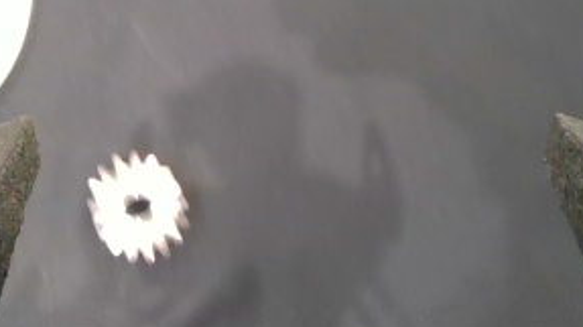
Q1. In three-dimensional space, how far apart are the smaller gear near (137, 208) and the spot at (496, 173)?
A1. 16.7 centimetres

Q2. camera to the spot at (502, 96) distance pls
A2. 31.3 centimetres

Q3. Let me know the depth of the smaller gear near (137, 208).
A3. 28.8 centimetres

